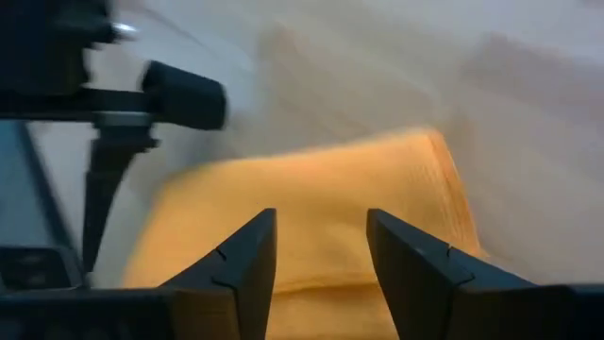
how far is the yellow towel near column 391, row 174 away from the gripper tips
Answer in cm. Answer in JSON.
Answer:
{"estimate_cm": 4.8}
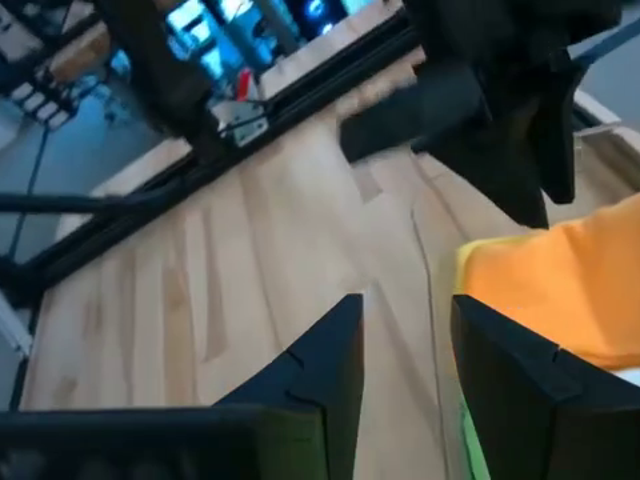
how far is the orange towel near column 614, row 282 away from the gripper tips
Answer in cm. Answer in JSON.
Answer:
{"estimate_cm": 20.9}
